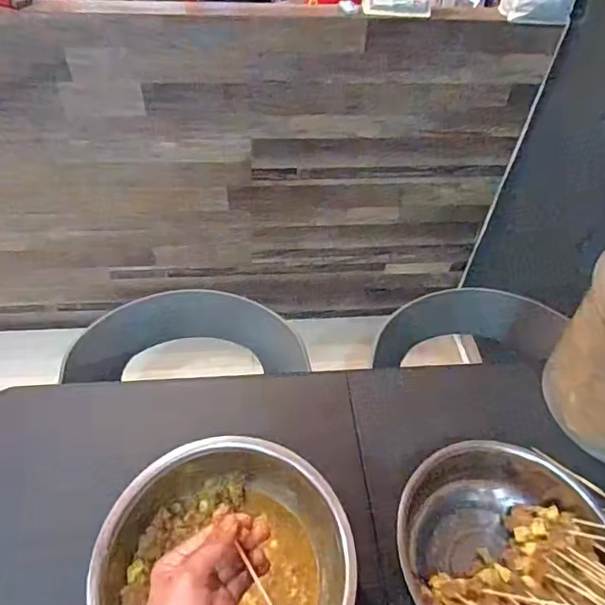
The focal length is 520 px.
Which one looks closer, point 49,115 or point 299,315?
point 49,115

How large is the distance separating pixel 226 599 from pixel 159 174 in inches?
48.83

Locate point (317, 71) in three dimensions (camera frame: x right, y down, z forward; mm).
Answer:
(38, -581, 1266)

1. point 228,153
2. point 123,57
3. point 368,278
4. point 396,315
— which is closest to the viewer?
point 396,315

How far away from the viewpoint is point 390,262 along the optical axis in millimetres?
1682

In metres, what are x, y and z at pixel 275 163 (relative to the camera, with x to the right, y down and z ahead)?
(-0.078, -0.397, 1.445)

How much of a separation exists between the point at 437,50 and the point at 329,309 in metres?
0.88

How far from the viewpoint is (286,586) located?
26.80 inches

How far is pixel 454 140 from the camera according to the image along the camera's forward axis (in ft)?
4.64

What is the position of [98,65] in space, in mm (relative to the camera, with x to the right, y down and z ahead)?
(-496, -577, 1214)

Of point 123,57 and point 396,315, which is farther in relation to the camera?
point 123,57

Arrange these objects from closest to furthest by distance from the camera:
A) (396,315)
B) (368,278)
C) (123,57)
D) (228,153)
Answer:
(396,315), (123,57), (228,153), (368,278)

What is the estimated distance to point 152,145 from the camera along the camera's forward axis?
138.8 cm

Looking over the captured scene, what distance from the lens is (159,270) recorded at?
167.1 cm

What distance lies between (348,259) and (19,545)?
1.19 meters

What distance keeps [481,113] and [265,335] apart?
2.809 feet

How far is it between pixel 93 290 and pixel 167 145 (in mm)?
599

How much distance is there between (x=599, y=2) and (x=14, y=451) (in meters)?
1.50

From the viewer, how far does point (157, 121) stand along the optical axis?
1.32 m

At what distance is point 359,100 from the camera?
1318mm

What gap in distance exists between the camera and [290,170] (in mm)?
1467

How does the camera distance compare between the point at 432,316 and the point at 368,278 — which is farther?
the point at 368,278

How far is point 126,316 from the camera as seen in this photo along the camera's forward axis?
100.3 centimetres
